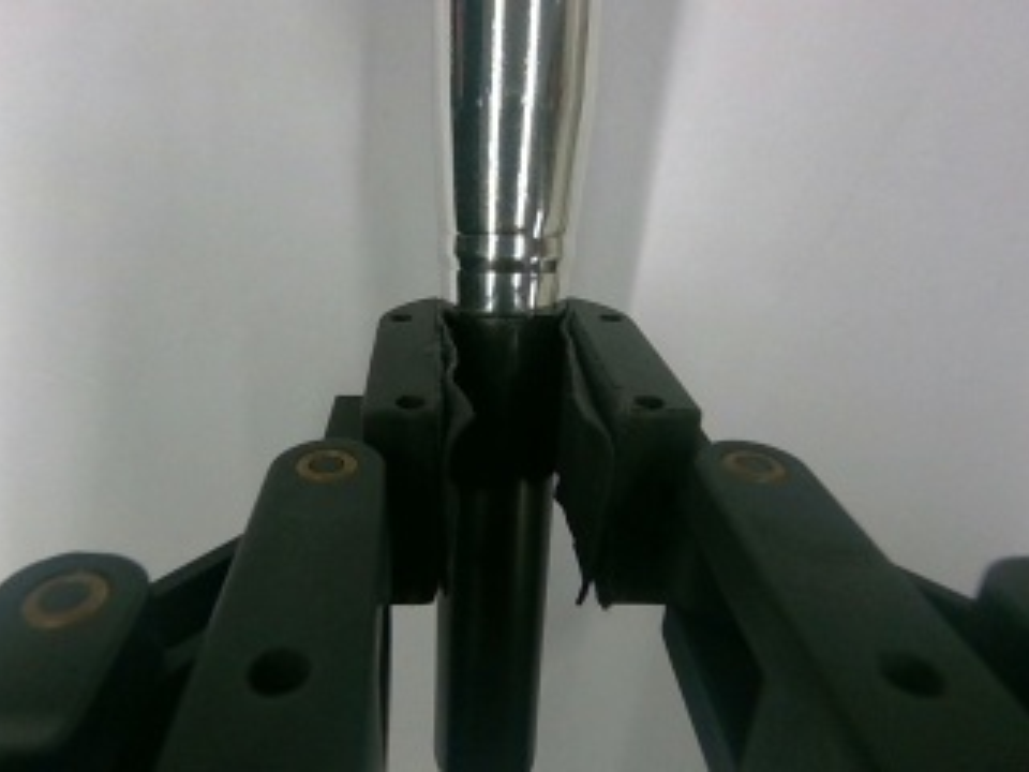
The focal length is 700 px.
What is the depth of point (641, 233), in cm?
12.8
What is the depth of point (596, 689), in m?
0.147
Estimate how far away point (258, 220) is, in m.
0.129
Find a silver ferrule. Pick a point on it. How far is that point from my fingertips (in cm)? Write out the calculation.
Where the fingertips would meet: at (512, 398), depth ≈ 11.2 cm
Silver ferrule: at (512, 40), depth ≈ 8.4 cm
Forward = object depth - fingertip depth = 8.4 - 11.2 = -2.8 cm
Right of the fingertips ≈ -0.2 cm
Down from the fingertips ≈ -4.4 cm
Total distance = √(forward² + right² + down²) = √((-2.8)² + (-0.2)² + (-4.4)²) = 5.2 cm
